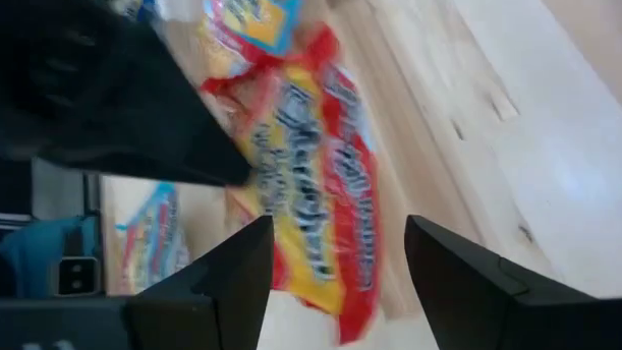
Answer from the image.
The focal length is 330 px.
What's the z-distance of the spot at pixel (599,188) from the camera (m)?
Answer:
It's 0.186 m away.
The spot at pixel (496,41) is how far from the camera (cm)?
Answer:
Around 22.9 cm.
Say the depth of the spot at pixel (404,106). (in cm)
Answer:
The depth is 25.3 cm.
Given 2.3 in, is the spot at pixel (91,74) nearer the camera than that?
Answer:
No
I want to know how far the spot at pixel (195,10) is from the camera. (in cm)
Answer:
41.2 cm from the camera.
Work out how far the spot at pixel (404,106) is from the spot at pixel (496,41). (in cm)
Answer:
My estimate is 7.4 cm.
